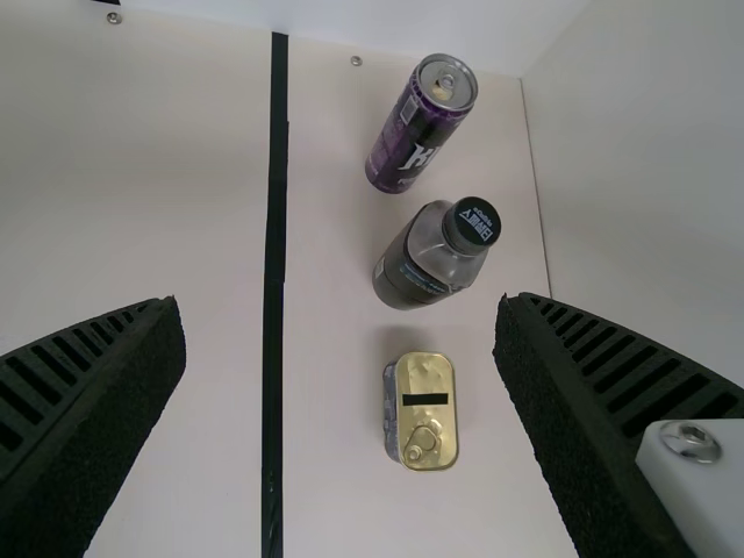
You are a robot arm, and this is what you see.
Prompt: If the photo were rotated 180 degrees, which side of the black strip at (274, 256) would the can at (440, 92) be on, left or right?
Response: left

Prompt: If a divider were set up midway between the bottle at (435, 258) and the black strip at (274, 256), which compartment would the black strip at (274, 256) end up in, from the camera's view: left or right?
Response: left

